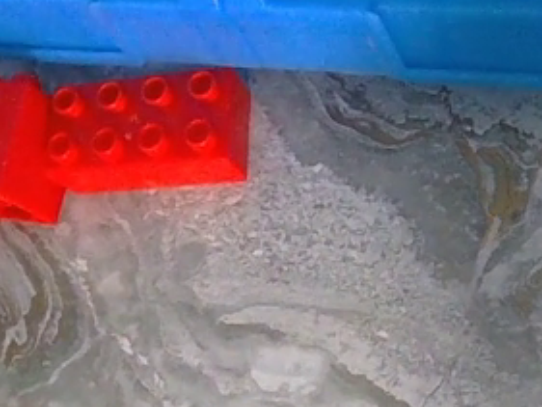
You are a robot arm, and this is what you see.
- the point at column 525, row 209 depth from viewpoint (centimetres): 21.8
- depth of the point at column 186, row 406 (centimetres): 23.1
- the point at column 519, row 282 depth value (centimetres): 21.1
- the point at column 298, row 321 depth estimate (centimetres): 22.9
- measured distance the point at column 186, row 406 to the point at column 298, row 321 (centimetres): 4.4
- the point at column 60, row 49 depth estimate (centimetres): 25.5
